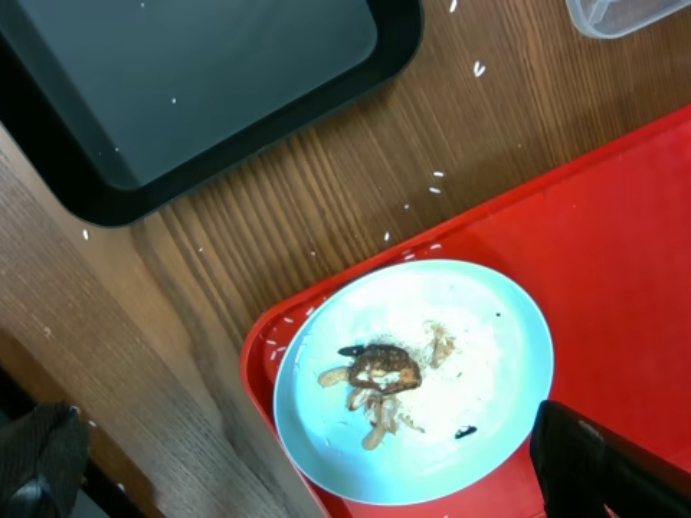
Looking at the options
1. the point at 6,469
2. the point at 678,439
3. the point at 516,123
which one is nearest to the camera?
the point at 6,469

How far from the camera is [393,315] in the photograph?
0.296m

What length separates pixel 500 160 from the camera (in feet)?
0.939

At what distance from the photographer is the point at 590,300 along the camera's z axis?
0.332 meters

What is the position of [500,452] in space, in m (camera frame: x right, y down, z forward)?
(0.109, 0.137, 0.338)

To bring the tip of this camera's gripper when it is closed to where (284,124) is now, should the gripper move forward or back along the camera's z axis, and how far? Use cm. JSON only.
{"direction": "forward", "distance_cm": 14.2}

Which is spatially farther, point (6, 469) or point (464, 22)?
point (464, 22)

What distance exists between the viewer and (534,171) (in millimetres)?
293

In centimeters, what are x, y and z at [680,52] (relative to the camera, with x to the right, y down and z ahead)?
(19.4, -12.1, 28.6)

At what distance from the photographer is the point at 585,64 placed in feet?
0.909

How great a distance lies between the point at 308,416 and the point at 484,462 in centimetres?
13.3

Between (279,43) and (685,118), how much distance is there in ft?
0.822

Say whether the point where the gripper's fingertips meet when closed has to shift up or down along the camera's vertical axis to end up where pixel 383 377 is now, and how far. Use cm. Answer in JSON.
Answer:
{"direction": "down", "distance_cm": 4.0}

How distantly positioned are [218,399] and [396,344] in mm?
123

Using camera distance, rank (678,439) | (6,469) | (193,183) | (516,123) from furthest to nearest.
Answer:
(678,439) → (516,123) → (193,183) → (6,469)

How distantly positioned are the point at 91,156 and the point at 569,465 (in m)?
0.248

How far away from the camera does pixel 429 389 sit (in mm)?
316

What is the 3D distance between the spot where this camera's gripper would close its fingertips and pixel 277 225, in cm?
18.8

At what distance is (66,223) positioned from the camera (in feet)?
0.816

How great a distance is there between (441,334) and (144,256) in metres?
0.189

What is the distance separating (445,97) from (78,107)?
19.7 cm

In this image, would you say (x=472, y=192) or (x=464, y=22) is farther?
(x=472, y=192)

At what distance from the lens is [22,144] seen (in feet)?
0.645

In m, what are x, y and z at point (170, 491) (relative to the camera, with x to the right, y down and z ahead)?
(-0.125, 0.166, 0.323)

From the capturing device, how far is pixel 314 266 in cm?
28.6

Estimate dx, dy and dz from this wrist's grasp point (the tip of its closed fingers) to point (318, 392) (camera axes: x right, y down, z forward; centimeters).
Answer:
(-0.9, 5.4, 21.2)
